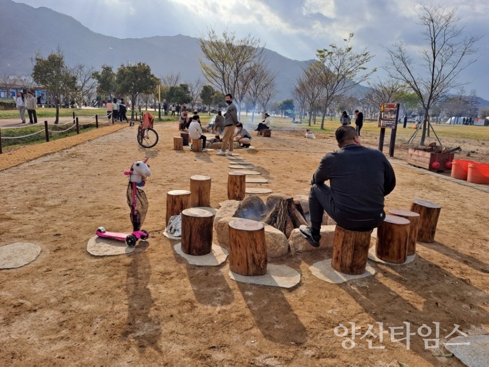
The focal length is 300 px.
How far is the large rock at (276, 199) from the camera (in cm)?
459.8
